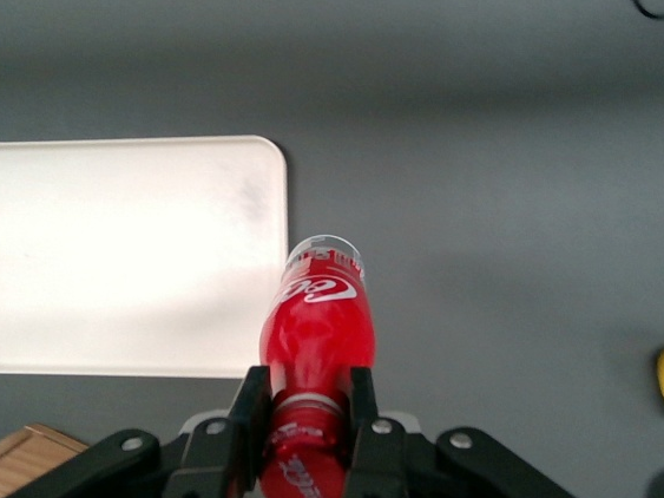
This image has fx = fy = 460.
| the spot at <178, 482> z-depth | 8.4 cm. |
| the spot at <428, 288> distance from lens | 49.8 cm. |
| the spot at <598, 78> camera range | 46.8 cm. |
